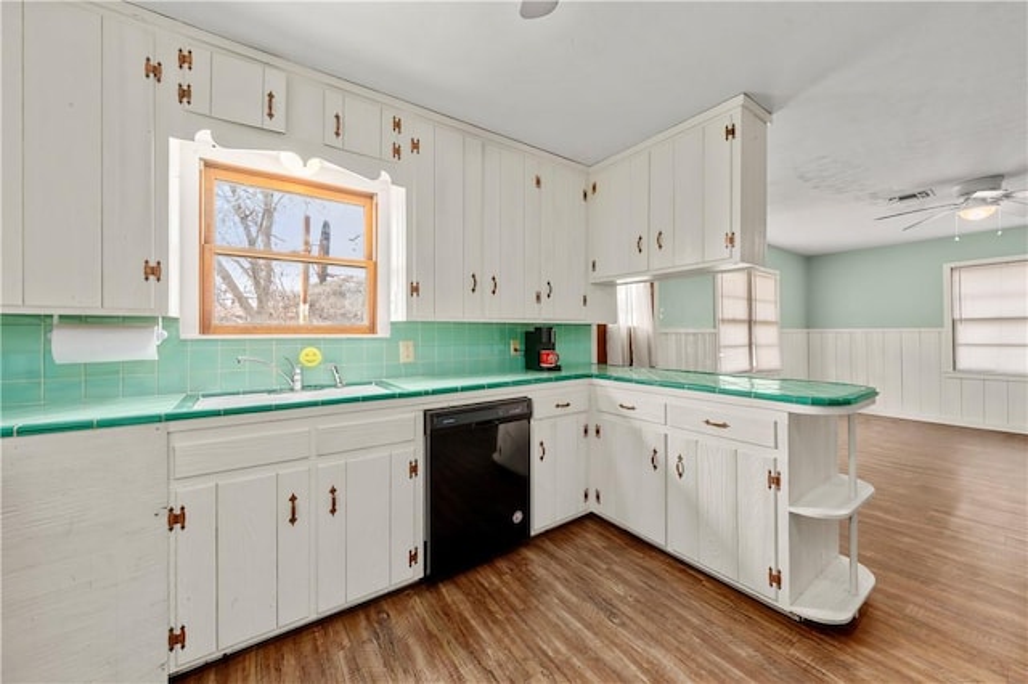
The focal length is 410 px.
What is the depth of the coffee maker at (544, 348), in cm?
295.3
